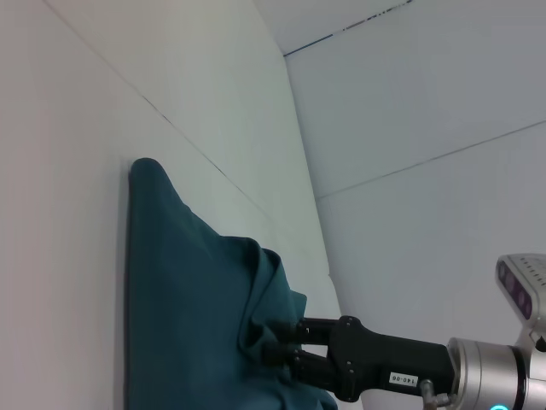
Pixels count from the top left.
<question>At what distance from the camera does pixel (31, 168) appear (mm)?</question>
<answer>Somewhere near 314 mm.</answer>
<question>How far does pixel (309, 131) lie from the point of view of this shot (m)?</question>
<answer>It's about 1.151 m away.</answer>
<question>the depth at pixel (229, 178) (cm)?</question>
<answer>Approximately 63.5 cm.</answer>
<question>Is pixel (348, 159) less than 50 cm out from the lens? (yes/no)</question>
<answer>No.</answer>
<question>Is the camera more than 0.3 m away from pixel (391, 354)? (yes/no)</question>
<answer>Yes.</answer>
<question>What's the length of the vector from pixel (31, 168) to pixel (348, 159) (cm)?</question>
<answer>They're about 84.1 cm apart.</answer>
